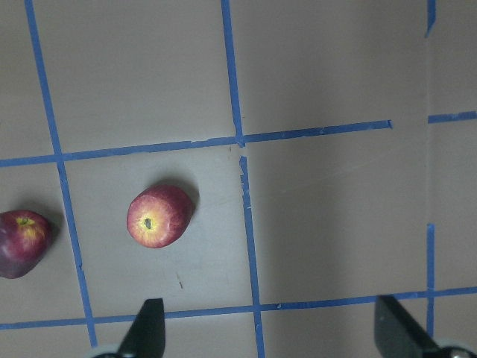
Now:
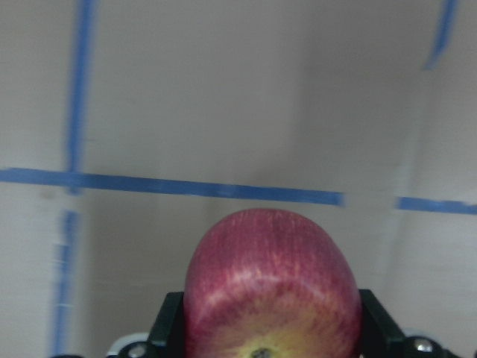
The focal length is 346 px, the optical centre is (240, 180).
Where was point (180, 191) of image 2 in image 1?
[296, 135]
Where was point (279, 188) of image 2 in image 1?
[352, 123]
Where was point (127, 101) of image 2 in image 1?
[262, 92]
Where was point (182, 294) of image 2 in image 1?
on the gripper
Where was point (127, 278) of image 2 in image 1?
[275, 189]
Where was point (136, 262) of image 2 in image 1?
[279, 179]
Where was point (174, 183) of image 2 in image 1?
[293, 131]
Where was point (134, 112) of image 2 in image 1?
[266, 97]
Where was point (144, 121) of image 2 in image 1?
[272, 101]
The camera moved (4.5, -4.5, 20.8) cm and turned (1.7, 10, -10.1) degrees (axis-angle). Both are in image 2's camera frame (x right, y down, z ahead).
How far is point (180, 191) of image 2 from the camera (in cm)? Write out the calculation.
Same point in image 1: (296, 135)
Lens distortion: small
Without the rotation = (296, 135) rotated by (-1.7, -10, 10.1) degrees = (241, 151)
Shift in x = 241 - 180 = 61 px
Pixels from centre = 241 - 240 = 1 px
Depth = (focal length * move right - pixels from centre * move ahead) / shift = (346 * 4.5 - 1 * 20.8) / 61 = (1557 - 20.8) / 61 = 1536.2 / 61 = 25.2 cm
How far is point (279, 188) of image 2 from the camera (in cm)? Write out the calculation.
Same point in image 1: (352, 123)
Lens distortion: small
Without the rotation = (352, 123) rotated by (-1.7, -10, 10.1) degrees = (295, 150)
Shift in y = 150 - 188 = -38 px
Pixels from centre = 150 - 180 = -30 px
Depth = (focal length * move down - pixels from centre * move ahead) / shift = (346 * (-4.5) - (-30) * 20.8) / (-38) = (-1557 - (-624)) / (-38) = -933 / (-38) = 24.6 cm
